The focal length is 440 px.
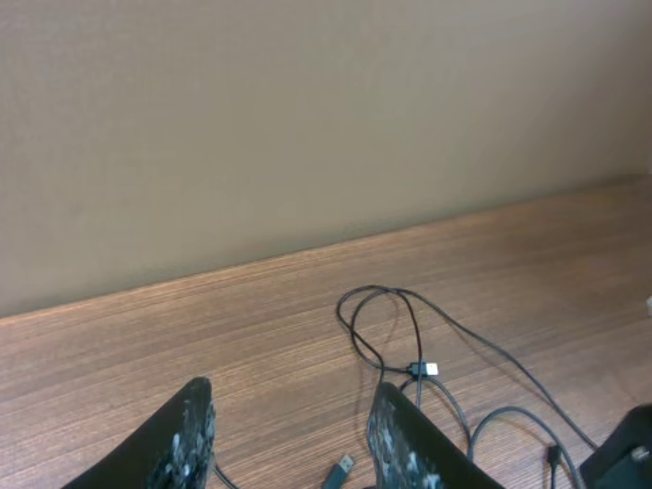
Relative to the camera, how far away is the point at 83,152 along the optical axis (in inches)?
15.60

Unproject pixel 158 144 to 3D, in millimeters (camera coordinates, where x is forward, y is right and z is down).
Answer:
(424, -166, -98)

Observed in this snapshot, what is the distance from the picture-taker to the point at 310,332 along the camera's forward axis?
0.508 metres

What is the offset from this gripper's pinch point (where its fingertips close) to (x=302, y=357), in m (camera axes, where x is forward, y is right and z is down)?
(0.386, -0.020, 0.090)

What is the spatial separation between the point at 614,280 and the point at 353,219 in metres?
0.378

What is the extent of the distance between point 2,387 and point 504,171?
709 mm

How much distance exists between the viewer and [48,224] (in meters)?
0.429

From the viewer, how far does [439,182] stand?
651 mm

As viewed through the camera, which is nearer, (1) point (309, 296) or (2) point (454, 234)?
(1) point (309, 296)

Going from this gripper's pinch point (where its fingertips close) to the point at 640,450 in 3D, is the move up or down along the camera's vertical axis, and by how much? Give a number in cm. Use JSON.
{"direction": "down", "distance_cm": 7.1}

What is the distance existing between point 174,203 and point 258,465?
0.281 meters

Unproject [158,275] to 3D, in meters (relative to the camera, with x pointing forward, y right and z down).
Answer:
(0.539, -0.211, 0.038)

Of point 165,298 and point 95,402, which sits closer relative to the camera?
point 95,402

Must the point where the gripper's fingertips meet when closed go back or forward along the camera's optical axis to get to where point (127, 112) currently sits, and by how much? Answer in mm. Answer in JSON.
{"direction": "forward", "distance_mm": 294}

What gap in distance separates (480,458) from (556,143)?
0.505m

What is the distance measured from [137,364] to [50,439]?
0.100m

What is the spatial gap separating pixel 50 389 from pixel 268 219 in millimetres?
300

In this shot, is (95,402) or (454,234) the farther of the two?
(454,234)

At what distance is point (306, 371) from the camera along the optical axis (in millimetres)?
471

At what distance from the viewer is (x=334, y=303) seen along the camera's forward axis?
543mm

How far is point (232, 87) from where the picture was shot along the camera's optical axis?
0.419 meters

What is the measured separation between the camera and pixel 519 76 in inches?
22.60

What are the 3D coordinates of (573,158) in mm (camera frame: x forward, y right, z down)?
(759, 413, -144)

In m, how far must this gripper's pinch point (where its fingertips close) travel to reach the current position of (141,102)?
0.373

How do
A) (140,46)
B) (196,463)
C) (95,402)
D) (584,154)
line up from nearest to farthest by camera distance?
(196,463) < (140,46) < (95,402) < (584,154)

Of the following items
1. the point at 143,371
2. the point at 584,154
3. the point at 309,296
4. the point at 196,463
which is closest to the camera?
the point at 196,463

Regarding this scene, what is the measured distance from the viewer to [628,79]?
0.673 meters
